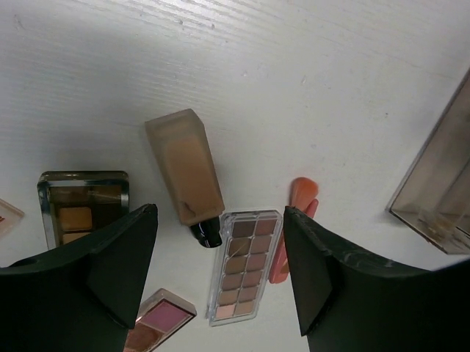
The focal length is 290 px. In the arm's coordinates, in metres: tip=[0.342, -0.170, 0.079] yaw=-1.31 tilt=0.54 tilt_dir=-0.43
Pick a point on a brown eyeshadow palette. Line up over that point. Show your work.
Brown eyeshadow palette: at (81, 202)
Where the gripper would land: (201, 181)
Error right in the picture ≈ -0.073 m
Error up in the picture ≈ -0.014 m
Picture right, in the arm's axes = (cos(yaw), sin(yaw)) = (cos(-1.31), sin(-1.31)) = (0.258, -0.966)
Picture up, in the arm's axes = (-sin(yaw), cos(yaw)) = (0.966, 0.258)
Move = error right * picture right + error up * picture up = -0.073 * (0.258, -0.966) + (-0.014) * (0.966, 0.258) = (-0.032, 0.067) m
New position = tip + move = (0.342, -0.170) + (-0.032, 0.067) = (0.310, -0.103) m
Distance to move = sqrt((-0.032)^2 + 0.067^2) = 0.074 m
Lined up before moving (within 0.02 m)? 0.074 >= 0.02, so no
